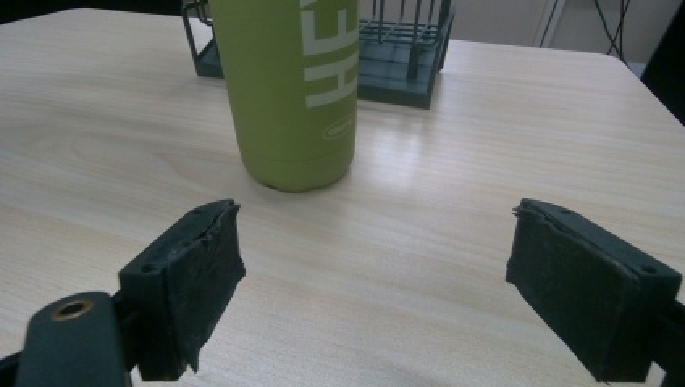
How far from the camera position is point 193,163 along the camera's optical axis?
0.227 metres

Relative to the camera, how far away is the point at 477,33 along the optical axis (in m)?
1.449

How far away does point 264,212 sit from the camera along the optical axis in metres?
0.191

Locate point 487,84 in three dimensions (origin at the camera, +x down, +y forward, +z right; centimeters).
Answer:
(-10.4, 33.3, 13.8)

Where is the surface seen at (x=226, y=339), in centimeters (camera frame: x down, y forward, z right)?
(5.6, 13.4, -4.4)

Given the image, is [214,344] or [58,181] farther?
[58,181]

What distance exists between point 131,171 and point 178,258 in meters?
0.187

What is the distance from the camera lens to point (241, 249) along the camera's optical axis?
17.0 centimetres

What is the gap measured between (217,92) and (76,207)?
0.161m

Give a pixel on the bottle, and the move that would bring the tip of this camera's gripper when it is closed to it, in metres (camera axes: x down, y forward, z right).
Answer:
(294,89), offset (-0.055, 0.051, -0.031)

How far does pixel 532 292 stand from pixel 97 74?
415mm

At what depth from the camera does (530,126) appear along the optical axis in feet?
0.885

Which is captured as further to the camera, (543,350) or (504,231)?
(504,231)

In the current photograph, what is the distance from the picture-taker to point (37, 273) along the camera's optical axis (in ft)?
0.517

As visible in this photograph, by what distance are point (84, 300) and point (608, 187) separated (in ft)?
0.840

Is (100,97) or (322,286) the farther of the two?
(100,97)

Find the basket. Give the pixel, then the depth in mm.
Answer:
[404,76], 297 mm

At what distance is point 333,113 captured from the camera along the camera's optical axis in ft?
0.583

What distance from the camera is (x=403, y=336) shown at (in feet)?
0.447
